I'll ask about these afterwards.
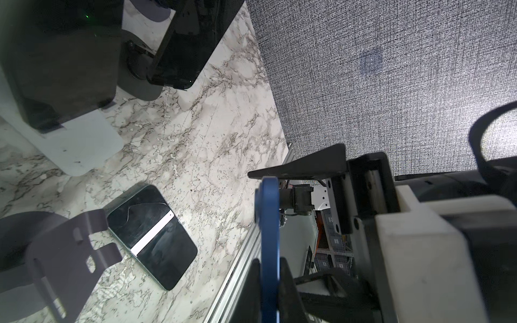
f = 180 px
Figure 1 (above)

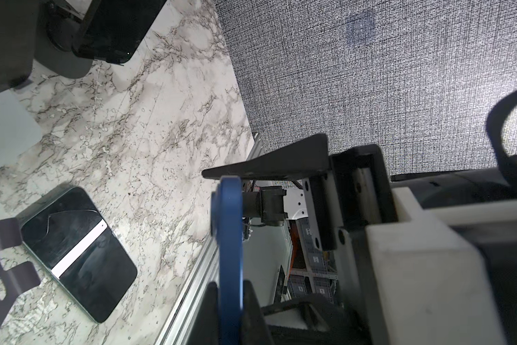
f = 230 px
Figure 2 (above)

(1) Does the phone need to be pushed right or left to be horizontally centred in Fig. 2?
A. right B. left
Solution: A. right
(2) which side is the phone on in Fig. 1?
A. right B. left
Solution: B. left
